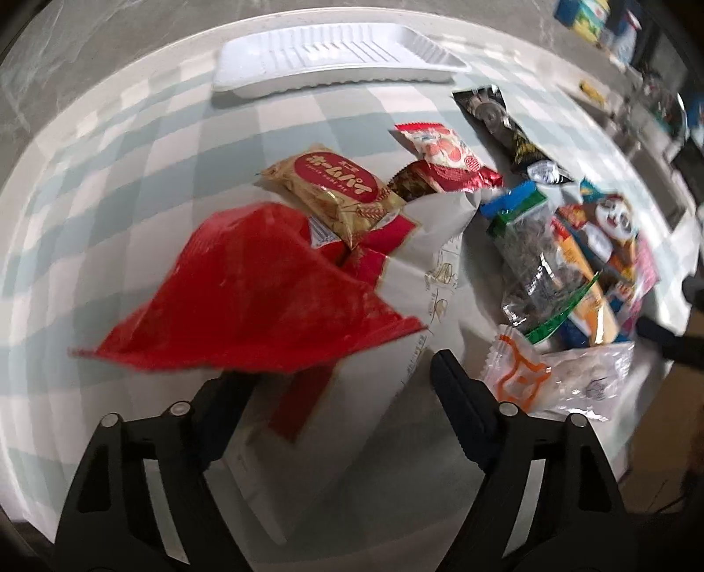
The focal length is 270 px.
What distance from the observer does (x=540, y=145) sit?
0.186m

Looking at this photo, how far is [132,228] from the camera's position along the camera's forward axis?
0.139 meters

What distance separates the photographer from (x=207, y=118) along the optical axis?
0.188 meters

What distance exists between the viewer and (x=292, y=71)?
184mm

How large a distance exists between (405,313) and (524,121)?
0.267 metres

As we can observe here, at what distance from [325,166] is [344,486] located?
0.163 m

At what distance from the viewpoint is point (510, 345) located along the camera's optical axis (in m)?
0.103

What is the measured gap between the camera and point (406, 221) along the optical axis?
0.113m

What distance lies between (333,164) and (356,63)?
0.487 feet

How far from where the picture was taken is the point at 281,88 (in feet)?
0.655

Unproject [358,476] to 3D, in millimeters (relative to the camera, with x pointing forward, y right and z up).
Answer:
(99, 7, -84)

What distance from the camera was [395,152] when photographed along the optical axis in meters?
0.165

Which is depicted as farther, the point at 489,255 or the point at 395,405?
the point at 489,255

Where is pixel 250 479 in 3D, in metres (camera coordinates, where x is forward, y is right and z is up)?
(0.093, -0.040, -0.085)

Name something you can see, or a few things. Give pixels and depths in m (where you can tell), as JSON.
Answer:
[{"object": "white plastic tray", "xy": [334, 52], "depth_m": 0.264}, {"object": "gold packet", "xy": [334, 193], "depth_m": 0.135}, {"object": "black packet", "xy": [498, 118], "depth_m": 0.173}, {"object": "clear orange-print packet", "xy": [558, 375]}, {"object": "checked tablecloth", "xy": [132, 145], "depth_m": 0.181}, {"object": "blurred red packet", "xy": [255, 291]}]

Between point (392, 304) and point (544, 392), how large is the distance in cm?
8.5

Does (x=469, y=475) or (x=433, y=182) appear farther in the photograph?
(x=433, y=182)
